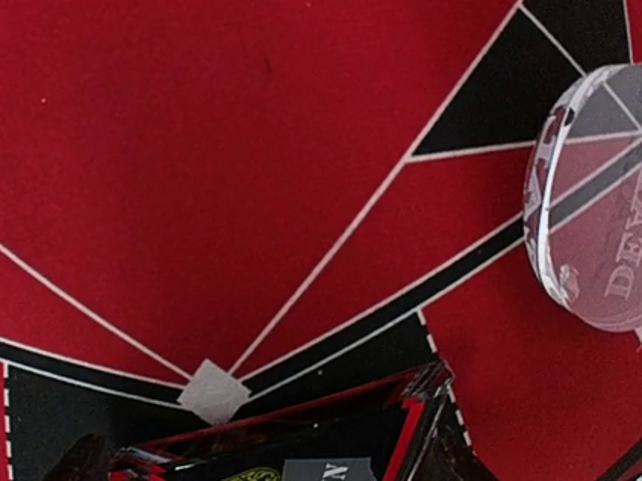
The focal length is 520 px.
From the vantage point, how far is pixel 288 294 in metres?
0.098

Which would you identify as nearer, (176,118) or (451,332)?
(176,118)

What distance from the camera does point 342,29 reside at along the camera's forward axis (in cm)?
8.7

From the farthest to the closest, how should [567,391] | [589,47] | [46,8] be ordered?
[567,391] > [589,47] > [46,8]

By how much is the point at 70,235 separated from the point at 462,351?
8.3 cm

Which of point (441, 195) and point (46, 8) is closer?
point (46, 8)

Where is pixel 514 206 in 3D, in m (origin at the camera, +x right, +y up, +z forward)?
(0.040, 0.006, 0.102)

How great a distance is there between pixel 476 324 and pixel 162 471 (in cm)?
6.9

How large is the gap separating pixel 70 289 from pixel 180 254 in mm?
23

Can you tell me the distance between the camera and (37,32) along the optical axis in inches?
3.03

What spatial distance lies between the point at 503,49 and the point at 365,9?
0.029m

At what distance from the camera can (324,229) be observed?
9.6 cm

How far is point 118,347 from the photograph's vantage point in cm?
9.5

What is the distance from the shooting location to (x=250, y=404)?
0.103 m

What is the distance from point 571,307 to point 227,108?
0.081 meters

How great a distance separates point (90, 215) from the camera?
0.087 metres

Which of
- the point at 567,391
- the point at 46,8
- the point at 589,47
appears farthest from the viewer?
the point at 567,391

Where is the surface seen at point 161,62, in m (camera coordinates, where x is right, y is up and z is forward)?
(-0.027, 0.031, 0.083)

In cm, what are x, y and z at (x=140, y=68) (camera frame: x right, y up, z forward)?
(-3.1, 3.0, 8.2)

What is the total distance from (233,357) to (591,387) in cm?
9.2

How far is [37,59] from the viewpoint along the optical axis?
0.257 ft

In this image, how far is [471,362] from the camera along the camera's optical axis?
0.359 feet

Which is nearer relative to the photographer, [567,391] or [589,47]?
[589,47]
